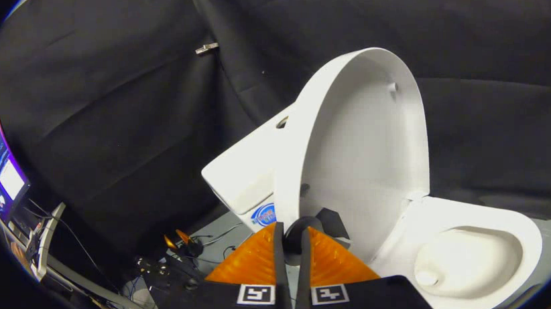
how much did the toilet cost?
can't tell from the photo
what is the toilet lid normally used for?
it's for covering the bowl when the toilet isn't being used.
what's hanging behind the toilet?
a black cloth
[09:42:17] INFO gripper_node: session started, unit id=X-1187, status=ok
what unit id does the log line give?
X-1187
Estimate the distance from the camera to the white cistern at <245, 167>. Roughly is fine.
From the lens, the white cistern at <245, 167> is about 11 inches away.
